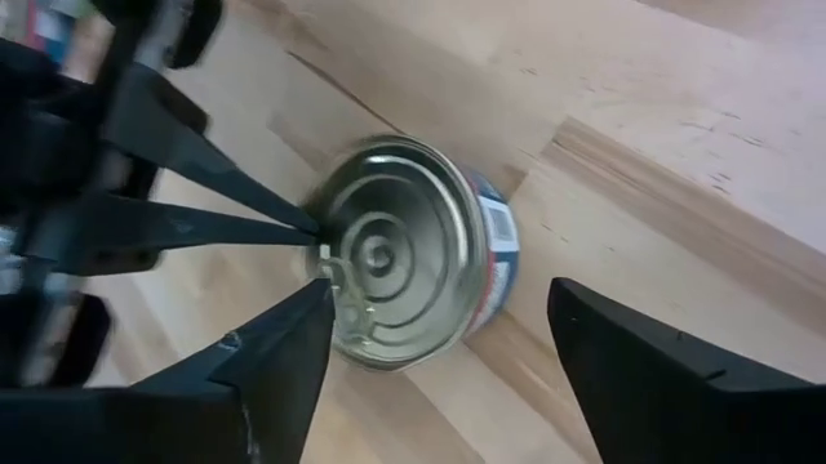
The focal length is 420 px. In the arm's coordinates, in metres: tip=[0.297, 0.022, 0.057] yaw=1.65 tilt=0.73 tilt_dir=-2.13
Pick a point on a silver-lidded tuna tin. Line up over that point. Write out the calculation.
Silver-lidded tuna tin: at (417, 255)
Spot straight below the gripper: (536, 286)
Error right in the image ≈ -0.027 m
Error up in the image ≈ 0.012 m
Image right, in the arm's axes = (cos(yaw), sin(yaw)) = (cos(1.65), sin(1.65)) = (-0.079, 0.997)
Image up, in the arm's axes = (-sin(yaw), cos(yaw)) = (-0.997, -0.079)
Move = error right · image right + error up · image up = -0.027 · (-0.079, 0.997) + 0.012 · (-0.997, -0.079) = (-0.010, -0.028) m
Target = tip + move = (0.297, 0.022) + (-0.010, -0.028) = (0.287, -0.006) m
Distance to move = √((-0.010)² + (-0.028)²) = 0.030 m
Lined up to begin with (within 0.02 m)? 0.030 ≥ 0.02, so no
